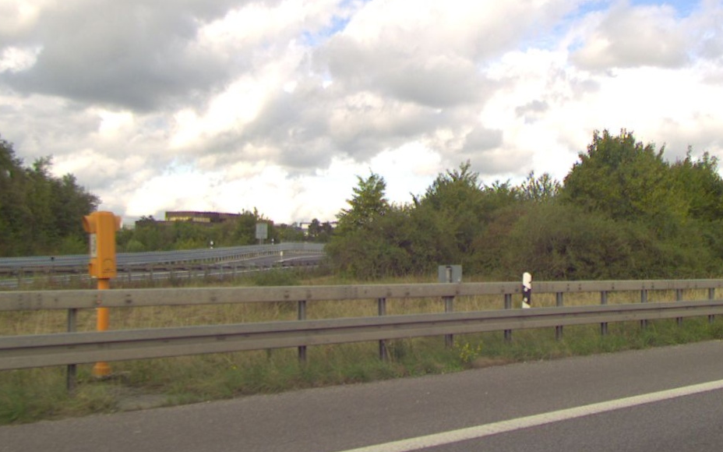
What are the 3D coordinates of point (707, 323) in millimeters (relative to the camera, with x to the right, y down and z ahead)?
(6969, 1866, 15186)

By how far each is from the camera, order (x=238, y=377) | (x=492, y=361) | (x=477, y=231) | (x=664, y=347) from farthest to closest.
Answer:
(x=477, y=231)
(x=664, y=347)
(x=492, y=361)
(x=238, y=377)

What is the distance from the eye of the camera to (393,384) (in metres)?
9.18

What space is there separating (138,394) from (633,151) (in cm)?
2944

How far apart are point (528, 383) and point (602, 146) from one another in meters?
26.9

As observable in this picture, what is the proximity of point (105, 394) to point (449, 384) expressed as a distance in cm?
385

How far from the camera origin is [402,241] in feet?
127

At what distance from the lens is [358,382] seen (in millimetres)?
9283

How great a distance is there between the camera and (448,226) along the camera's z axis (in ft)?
127

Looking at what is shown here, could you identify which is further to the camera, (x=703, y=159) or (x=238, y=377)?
(x=703, y=159)

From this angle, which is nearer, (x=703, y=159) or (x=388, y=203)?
(x=388, y=203)

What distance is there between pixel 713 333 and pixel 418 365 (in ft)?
25.5

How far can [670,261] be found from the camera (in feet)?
96.3

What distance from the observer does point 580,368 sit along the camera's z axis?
10.4 metres

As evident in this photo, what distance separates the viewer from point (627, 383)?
365 inches

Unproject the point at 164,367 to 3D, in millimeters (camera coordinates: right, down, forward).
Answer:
(-2473, 1730, 9825)

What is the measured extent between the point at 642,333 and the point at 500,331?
3.01 metres

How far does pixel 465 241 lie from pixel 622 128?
10.3m

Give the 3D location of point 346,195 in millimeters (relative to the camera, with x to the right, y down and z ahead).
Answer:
(-733, -1490, 40075)

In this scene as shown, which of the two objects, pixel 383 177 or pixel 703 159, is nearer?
pixel 383 177

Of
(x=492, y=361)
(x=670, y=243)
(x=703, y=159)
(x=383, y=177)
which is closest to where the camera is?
(x=492, y=361)

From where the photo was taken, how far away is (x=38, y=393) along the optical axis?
25.6 ft

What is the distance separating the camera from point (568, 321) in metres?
12.6
